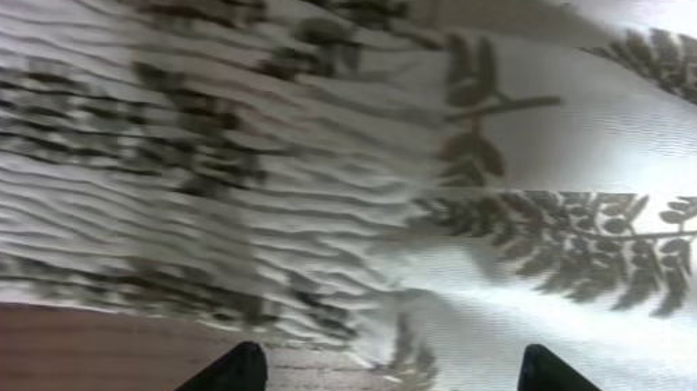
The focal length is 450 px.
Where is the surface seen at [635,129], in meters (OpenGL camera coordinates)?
(0.073, 0.017, -0.109)

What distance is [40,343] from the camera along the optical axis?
0.119 metres

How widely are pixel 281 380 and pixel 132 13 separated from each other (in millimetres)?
102

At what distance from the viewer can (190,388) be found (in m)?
0.073

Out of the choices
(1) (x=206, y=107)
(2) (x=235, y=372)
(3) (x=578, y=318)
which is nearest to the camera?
(2) (x=235, y=372)

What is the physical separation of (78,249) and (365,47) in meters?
0.081

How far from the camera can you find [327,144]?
0.109 meters

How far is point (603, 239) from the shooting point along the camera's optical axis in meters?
0.121

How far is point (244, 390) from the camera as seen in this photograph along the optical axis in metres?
0.086

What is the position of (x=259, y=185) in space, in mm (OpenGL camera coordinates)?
(-21, 2, -109)

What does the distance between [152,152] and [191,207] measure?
15mm

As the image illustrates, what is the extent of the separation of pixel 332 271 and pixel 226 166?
37 mm

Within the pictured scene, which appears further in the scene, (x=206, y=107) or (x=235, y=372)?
(x=206, y=107)

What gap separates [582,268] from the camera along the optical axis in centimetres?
12.2

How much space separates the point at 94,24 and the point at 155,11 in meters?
0.012

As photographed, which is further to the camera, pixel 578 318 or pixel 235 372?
pixel 578 318

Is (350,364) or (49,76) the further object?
(350,364)

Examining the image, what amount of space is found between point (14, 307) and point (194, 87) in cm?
7.1

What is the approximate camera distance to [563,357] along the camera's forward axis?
0.422ft

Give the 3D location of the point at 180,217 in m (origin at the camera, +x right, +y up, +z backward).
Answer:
(-0.039, -0.005, -0.109)

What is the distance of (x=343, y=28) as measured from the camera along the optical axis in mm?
100

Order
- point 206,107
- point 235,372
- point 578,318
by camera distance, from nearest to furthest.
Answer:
point 235,372 < point 206,107 < point 578,318

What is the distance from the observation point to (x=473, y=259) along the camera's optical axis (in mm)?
118
